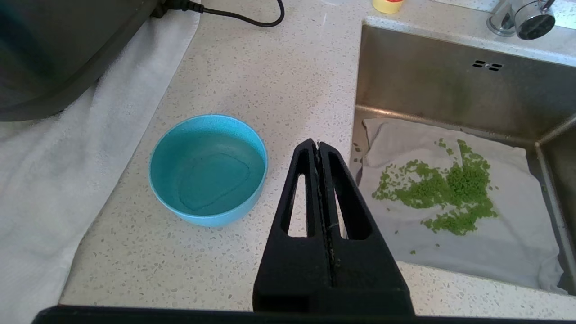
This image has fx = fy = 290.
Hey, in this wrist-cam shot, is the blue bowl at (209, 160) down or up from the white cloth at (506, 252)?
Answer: up
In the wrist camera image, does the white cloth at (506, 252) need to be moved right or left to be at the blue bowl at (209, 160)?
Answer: left
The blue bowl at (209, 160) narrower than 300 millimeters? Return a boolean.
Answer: true
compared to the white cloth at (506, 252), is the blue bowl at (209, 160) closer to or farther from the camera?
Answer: closer
